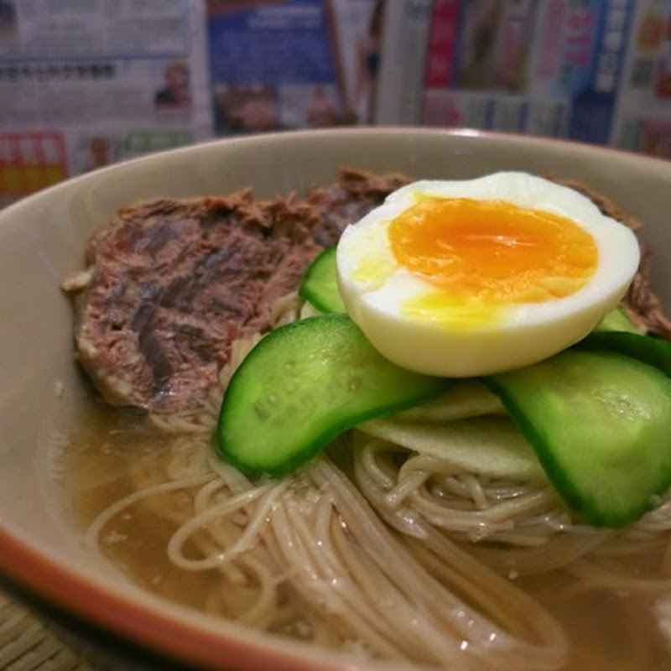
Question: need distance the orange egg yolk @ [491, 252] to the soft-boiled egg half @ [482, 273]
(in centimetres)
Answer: about 0.8 cm

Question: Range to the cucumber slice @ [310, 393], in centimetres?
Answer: about 22.0 cm

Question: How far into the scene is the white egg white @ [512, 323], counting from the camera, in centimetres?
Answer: about 20.7 cm

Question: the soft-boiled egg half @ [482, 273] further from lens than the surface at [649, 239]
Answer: no

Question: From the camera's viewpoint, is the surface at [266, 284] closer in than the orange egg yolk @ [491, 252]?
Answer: no

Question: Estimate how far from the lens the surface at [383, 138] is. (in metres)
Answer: about 0.294 m

